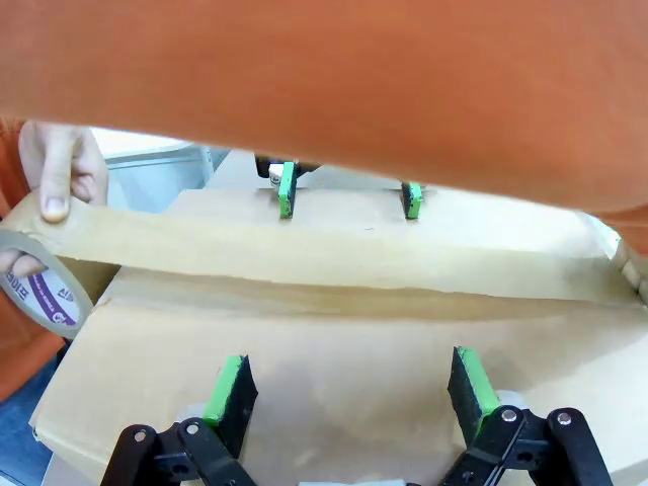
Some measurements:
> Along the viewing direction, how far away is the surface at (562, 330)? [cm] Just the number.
15.5
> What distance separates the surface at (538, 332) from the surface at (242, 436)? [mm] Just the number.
141
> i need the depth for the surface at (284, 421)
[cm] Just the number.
13.1
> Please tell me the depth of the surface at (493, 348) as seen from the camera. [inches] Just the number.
6.0
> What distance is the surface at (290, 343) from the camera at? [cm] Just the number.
16.2
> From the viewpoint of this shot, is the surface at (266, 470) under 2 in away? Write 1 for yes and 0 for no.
0
